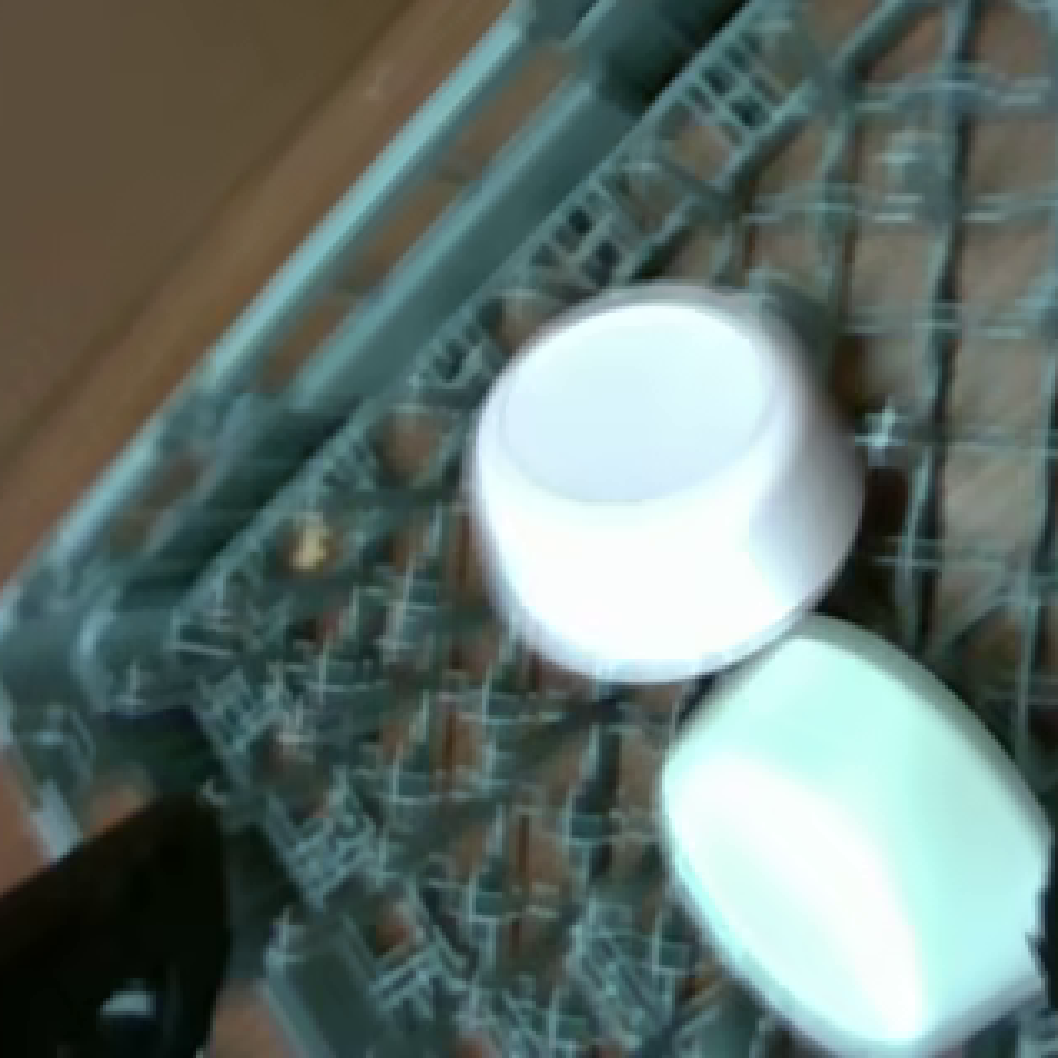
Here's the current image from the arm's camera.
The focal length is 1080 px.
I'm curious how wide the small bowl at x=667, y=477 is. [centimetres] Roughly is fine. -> 11 cm
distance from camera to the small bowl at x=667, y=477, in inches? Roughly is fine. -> 11 in
